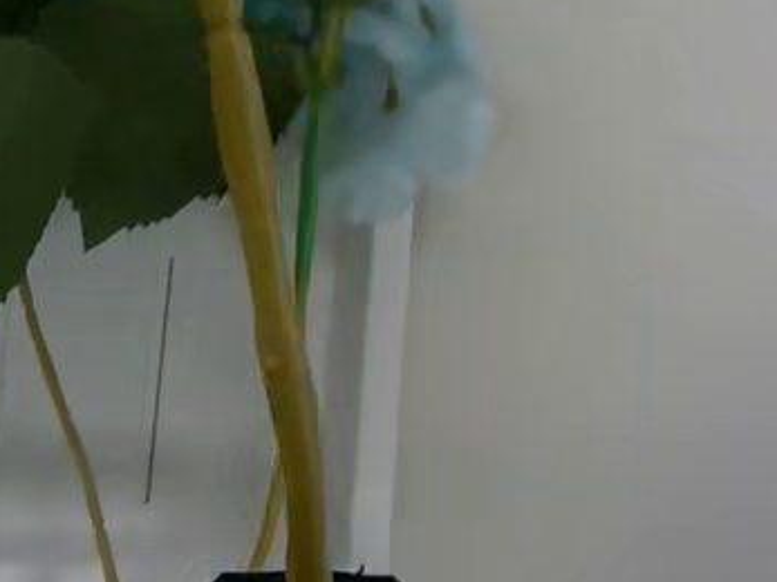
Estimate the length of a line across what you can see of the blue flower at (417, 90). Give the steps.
Actual size ≈ 5.3 cm
Edges: (323, 144), (477, 56)
Size in pixels = √((477 - 323)² + (144 - 56)²) = 177 px
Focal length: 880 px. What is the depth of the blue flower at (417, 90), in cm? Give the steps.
Distance = focal length × actual size / size in pixels = 880 × 5.3 / 177 = 26.4 cm
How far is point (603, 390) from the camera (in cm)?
31.8
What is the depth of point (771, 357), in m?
0.336
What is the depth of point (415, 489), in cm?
29.9
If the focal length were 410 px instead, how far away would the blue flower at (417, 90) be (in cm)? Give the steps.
Distance = focal length × actual size / size in pixels = 410 × 5.3 / 177 = 12.3 cm
